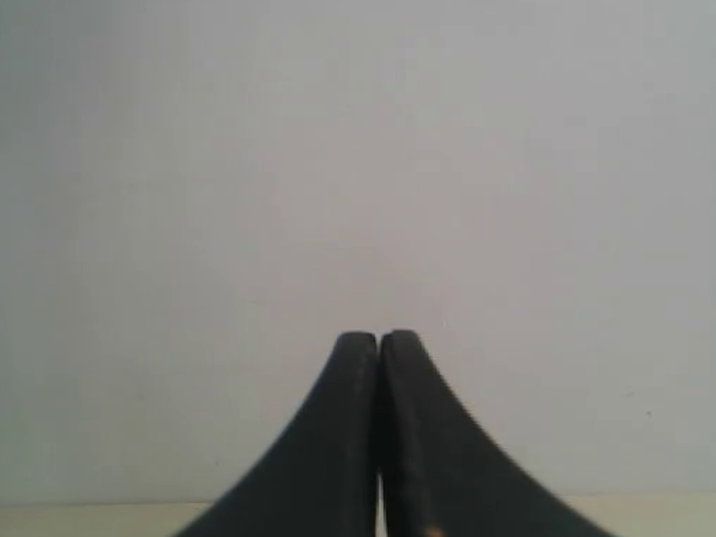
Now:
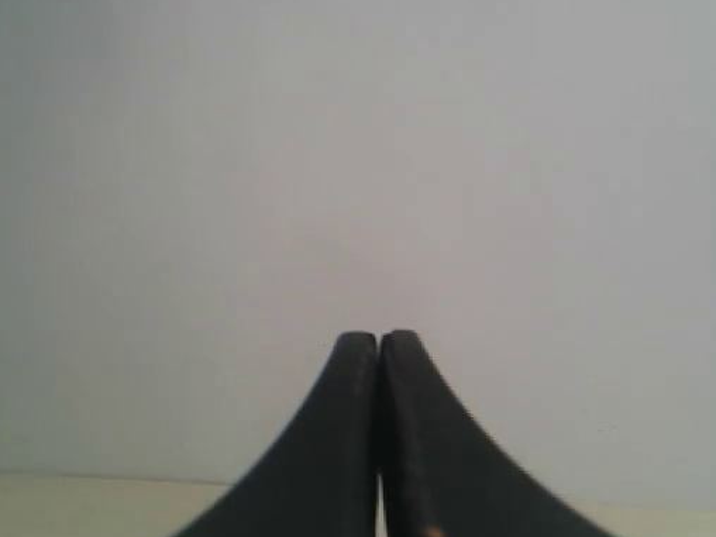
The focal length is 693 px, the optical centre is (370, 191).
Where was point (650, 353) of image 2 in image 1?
[676, 339]
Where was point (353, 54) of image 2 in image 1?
[353, 63]
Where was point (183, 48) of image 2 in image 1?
[186, 71]
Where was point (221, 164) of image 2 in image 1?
[232, 182]
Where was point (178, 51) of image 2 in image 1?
[181, 74]
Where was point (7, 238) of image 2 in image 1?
[28, 272]
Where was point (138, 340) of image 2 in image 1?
[163, 363]
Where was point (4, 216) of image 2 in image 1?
[24, 250]
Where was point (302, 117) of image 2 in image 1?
[308, 130]
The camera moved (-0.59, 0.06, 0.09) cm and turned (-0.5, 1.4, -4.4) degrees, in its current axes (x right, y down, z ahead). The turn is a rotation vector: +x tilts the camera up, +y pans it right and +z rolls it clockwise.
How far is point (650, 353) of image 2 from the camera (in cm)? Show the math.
In image 1: (676, 339)
Lens distortion: small
Corrected for the turn = (676, 339) rotated by (0.5, -1.4, 4.4) degrees = (644, 353)
Parallax in x = 644 - 650 = -6 px, too small to triangulate
Depth: about 68.0 cm
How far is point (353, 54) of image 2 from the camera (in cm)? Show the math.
In image 1: (353, 63)
Lens distortion: small
Corrected for the turn = (353, 63) rotated by (0.5, -1.4, 4.4) degrees = (346, 55)
Parallax in x = 346 - 353 = -7 px, too small to triangulate
Depth: about 66.9 cm
